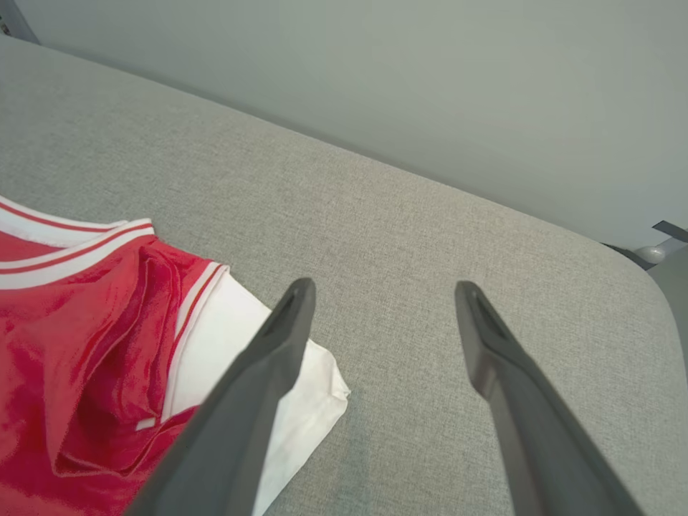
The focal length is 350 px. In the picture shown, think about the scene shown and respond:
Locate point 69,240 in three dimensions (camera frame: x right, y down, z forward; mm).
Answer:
(-190, -12, 253)

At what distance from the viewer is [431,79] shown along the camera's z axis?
0.425 metres

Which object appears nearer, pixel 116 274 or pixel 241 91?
pixel 116 274

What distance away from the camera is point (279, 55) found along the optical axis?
0.483 metres

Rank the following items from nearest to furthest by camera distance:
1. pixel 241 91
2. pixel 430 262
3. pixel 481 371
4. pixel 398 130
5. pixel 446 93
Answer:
1. pixel 481 371
2. pixel 430 262
3. pixel 446 93
4. pixel 398 130
5. pixel 241 91

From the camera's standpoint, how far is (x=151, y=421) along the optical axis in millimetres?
209

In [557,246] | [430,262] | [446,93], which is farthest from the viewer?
[446,93]

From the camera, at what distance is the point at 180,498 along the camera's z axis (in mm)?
53

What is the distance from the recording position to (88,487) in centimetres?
18.6

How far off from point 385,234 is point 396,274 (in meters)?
0.040

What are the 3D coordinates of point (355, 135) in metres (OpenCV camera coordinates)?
(0.018, -0.192, 0.546)

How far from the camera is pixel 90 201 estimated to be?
0.903 ft

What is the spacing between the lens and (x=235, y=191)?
11.88 inches

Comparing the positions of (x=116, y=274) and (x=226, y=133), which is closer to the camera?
(x=116, y=274)

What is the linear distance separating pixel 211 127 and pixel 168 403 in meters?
0.247

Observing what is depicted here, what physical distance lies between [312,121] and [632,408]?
530 mm

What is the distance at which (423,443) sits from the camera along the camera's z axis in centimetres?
22.5

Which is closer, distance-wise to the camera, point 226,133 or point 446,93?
point 226,133

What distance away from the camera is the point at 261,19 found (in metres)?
0.452

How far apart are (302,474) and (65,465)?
0.122 metres

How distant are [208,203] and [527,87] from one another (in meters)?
0.368

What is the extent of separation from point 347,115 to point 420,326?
1.218 ft

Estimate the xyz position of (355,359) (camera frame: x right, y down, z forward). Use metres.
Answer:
(0.008, 0.070, 0.245)
